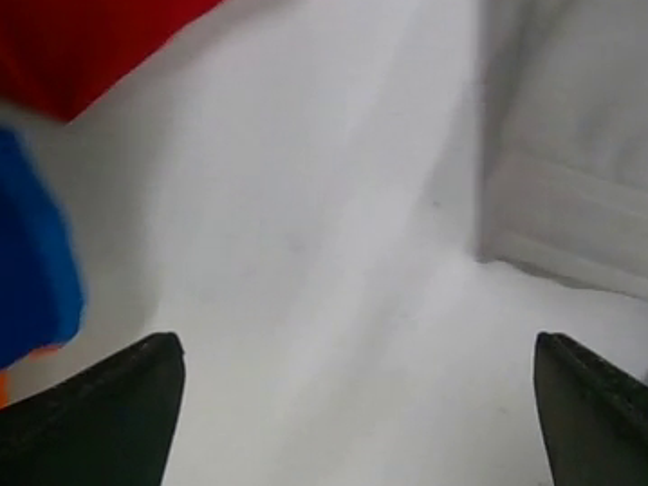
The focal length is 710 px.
Input: Distance between point x=334, y=266 and point x=536, y=208 please
In cm, please.
Output: 9.6 centimetres.
Input: What distance is there between point x=156, y=118 and point x=280, y=470? In cm, please.
Output: 17.9 centimetres.
Input: Looking at this photo, would you say point x=156, y=118 is nearer to the camera than point x=536, y=208? Return a boolean.
Output: False
Input: What's the depth to point x=334, y=266? In cm, please.
Output: 30.5 centimetres.
Input: Point x=83, y=154 vs point x=143, y=448: is the first one farther from the camera? Return a boolean.
Output: True
Input: Where along the depth axis is point x=407, y=356, counting from the camera? In cm, please.
Output: 31.3 centimetres.
